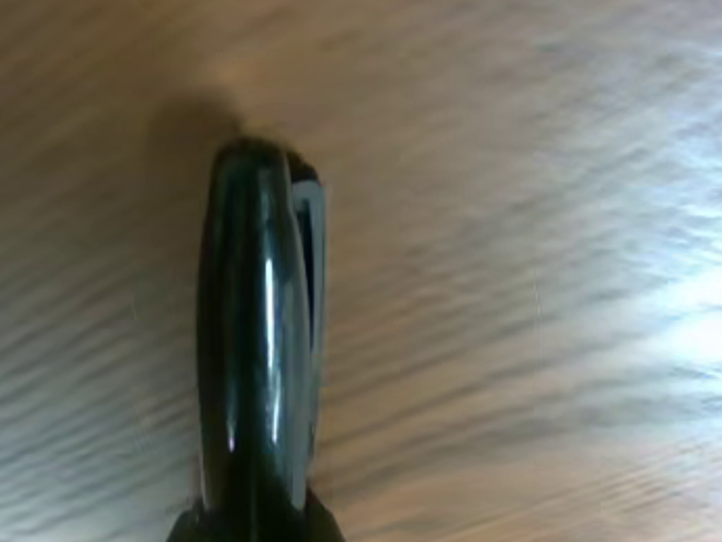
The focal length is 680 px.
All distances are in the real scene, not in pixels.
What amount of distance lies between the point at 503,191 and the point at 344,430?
0.038 meters

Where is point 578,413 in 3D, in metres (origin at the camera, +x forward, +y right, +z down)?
(0.094, 0.028, 0.019)

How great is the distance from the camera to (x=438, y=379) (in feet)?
0.295

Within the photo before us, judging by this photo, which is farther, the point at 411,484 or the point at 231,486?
the point at 411,484

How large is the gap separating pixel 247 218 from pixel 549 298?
3.9 centimetres

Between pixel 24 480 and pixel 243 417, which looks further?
pixel 24 480

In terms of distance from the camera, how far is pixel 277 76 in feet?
0.234

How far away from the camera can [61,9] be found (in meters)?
0.066

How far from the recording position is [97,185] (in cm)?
7.4

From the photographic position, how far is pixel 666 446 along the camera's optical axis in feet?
0.321

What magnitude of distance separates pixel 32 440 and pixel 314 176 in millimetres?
55

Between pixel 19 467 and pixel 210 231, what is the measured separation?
5.2 centimetres

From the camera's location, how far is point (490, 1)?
0.070m

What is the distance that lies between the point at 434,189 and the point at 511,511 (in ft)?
0.169

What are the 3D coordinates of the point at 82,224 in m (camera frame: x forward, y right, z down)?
(0.076, -0.033, -0.005)

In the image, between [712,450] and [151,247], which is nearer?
[151,247]

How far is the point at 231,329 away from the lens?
2.74 inches

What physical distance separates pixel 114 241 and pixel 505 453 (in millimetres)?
60

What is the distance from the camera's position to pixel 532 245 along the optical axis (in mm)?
83

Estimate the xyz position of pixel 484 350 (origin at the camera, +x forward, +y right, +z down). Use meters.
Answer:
(0.089, 0.015, 0.010)

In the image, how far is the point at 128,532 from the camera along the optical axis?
3.87 inches
